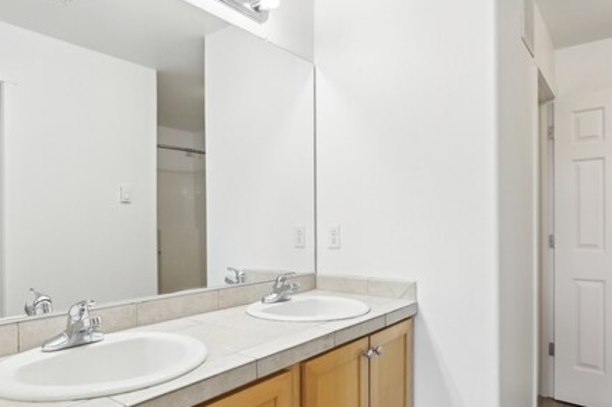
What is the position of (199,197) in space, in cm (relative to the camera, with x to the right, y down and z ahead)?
(-41, -2, 173)

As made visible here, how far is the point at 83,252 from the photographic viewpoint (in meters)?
1.36

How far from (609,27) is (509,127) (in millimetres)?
1485

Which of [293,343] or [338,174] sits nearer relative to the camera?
[293,343]

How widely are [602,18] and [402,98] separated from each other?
1568 mm

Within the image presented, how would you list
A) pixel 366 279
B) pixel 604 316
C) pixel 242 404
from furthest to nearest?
pixel 604 316, pixel 366 279, pixel 242 404

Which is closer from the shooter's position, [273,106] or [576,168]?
[273,106]

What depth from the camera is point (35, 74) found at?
1.28 meters

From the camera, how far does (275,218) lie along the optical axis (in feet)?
6.68

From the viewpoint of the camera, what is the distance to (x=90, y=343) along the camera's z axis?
3.85ft

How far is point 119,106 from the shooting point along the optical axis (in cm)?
149

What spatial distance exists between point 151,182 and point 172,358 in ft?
2.14

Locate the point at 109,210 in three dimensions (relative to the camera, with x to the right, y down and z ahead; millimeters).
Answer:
(-635, 26, 1445)

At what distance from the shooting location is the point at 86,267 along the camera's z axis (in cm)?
136

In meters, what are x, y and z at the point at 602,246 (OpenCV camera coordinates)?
(1.84, 0.27, 2.51)

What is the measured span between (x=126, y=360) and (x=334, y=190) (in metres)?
1.17

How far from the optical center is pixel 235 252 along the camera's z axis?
1864 mm

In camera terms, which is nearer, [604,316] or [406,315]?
[406,315]

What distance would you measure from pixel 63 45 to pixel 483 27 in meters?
1.44

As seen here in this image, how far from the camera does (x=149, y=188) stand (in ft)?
5.08

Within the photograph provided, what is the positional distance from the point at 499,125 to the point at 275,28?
1.06 meters

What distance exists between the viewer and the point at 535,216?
218 centimetres

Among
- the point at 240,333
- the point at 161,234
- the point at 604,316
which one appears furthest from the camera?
the point at 604,316
